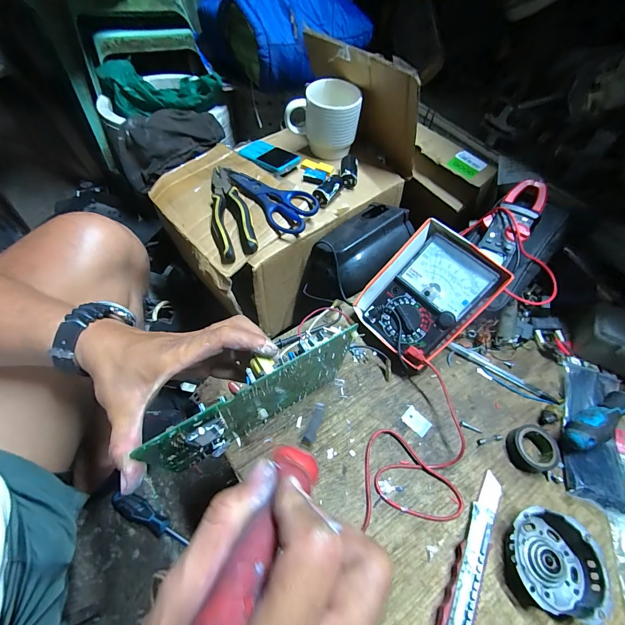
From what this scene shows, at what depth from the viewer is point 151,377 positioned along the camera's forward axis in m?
0.256

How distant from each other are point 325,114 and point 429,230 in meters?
0.265

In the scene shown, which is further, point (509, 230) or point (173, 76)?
point (173, 76)

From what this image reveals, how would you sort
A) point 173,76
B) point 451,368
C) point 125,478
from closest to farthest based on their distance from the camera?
point 125,478
point 451,368
point 173,76

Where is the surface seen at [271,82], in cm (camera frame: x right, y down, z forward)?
(-8.1, -45.5, 63.0)

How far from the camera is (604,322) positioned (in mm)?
416

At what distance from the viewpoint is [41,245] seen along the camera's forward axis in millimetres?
353

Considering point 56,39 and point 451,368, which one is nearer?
point 451,368

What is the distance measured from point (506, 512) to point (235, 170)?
1.991 ft

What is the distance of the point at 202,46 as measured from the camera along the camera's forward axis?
782mm

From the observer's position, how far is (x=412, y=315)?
1.367 ft

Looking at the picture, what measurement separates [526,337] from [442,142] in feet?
1.208

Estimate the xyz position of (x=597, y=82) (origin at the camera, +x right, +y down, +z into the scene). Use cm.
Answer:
(37.6, -30.4, 42.1)

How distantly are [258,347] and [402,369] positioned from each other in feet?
0.783

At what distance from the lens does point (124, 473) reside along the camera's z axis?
226 millimetres

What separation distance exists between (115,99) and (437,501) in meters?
0.938

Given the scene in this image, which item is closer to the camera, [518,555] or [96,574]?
[518,555]

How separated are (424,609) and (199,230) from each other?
0.536 m

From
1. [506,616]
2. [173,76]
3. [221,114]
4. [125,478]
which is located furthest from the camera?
[173,76]

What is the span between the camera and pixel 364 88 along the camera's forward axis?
52.6 cm

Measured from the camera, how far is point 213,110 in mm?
694

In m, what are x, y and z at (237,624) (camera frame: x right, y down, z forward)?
(-0.026, 0.107, 0.110)

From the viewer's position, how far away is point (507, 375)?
431mm
